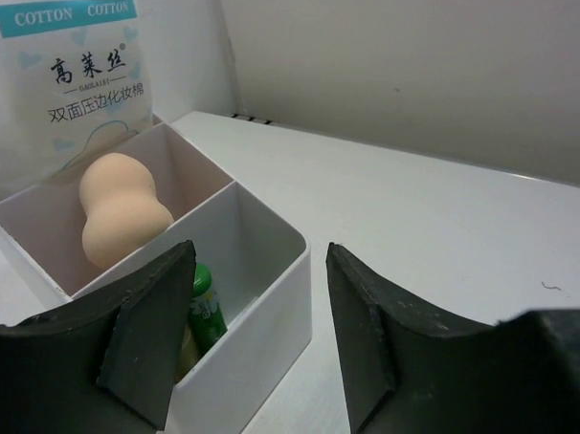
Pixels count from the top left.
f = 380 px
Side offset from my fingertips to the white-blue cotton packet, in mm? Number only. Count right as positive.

-80

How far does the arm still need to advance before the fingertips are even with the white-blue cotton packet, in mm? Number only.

51

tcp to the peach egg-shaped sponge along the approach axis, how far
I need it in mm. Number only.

19

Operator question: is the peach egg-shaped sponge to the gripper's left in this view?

Yep.

